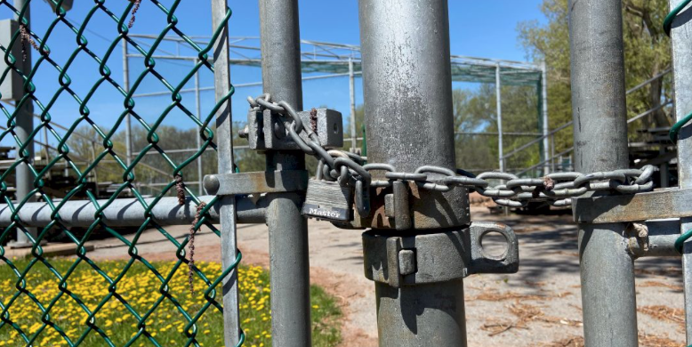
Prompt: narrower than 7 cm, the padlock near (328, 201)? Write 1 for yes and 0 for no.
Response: 1

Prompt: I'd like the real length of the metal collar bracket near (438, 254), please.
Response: I'd put the metal collar bracket near (438, 254) at 14.6 cm.

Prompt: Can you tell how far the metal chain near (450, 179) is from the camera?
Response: Depth: 67.6 cm.

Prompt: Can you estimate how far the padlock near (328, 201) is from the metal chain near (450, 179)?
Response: Just about 11.9 cm.

